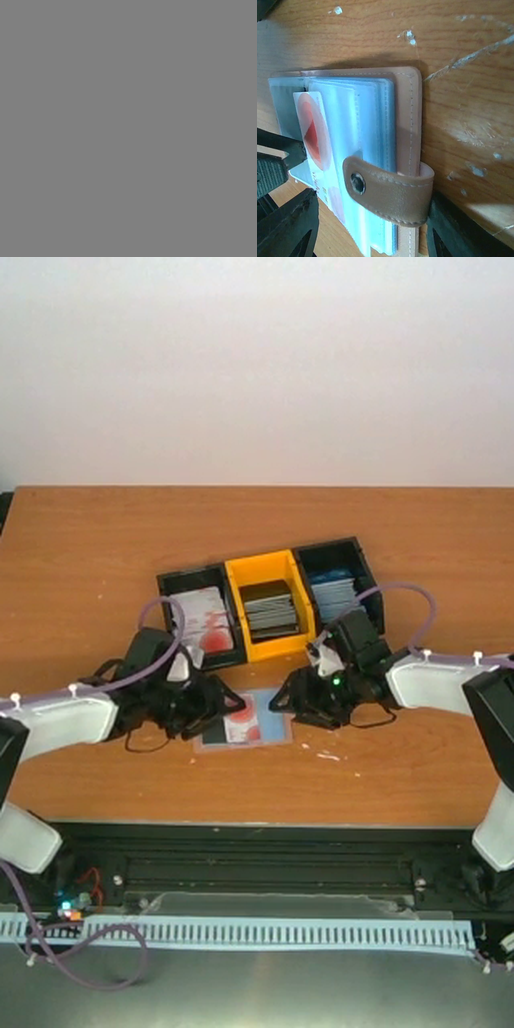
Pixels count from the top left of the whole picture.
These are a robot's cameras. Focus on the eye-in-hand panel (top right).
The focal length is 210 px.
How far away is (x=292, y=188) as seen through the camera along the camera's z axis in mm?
238

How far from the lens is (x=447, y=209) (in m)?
0.074

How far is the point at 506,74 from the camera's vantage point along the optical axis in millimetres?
65

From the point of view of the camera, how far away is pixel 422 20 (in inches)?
3.06

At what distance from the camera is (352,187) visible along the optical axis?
9.0cm

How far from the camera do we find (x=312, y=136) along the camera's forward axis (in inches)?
5.41

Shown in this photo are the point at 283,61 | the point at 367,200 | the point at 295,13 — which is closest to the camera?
the point at 367,200

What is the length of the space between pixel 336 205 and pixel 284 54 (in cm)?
12.3

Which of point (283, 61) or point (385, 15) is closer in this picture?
point (385, 15)

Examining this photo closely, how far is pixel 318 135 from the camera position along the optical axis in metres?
0.128

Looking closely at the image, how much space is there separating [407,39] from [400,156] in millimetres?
49

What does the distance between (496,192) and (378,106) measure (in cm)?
5.4

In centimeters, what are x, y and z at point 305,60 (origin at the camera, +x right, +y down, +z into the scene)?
(-5.6, -4.7, 14.2)

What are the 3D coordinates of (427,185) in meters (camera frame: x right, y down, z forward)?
(0.015, 0.021, 0.078)

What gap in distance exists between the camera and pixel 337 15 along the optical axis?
0.353 feet

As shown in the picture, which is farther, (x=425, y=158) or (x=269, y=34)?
(x=269, y=34)
